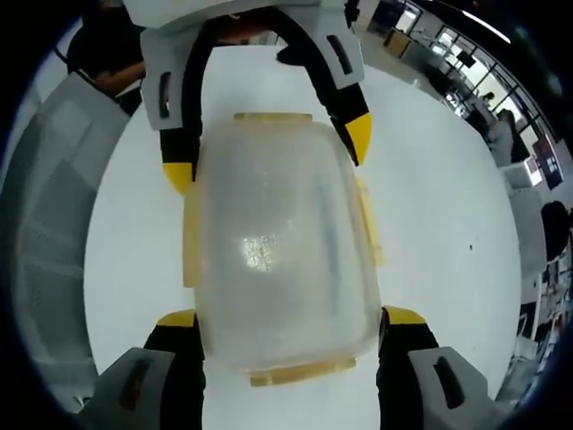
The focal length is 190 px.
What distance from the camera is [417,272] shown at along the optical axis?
0.188 meters

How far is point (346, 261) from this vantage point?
0.143 metres

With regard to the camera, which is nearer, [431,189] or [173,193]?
[173,193]

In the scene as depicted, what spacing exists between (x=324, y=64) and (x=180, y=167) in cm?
10.6

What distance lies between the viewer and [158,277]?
146 mm

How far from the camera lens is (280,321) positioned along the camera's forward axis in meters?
0.121

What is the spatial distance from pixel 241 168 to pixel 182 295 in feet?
0.414

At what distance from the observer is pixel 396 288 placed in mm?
178

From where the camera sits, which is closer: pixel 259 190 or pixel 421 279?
pixel 259 190

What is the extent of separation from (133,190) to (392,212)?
12.27 inches

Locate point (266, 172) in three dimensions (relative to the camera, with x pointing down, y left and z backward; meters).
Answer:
(-0.040, 0.019, -0.154)

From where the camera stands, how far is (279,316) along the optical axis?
12.3 centimetres

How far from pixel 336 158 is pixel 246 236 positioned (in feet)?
0.354

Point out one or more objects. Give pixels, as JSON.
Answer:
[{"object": "clear plastic food container", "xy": [282, 242]}, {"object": "grey mesh chair", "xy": [45, 233]}]

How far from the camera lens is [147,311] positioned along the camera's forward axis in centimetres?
13.2

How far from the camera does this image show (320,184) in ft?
0.524

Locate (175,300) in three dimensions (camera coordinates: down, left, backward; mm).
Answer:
(74, 106, -142)

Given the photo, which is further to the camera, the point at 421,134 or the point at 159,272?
the point at 421,134
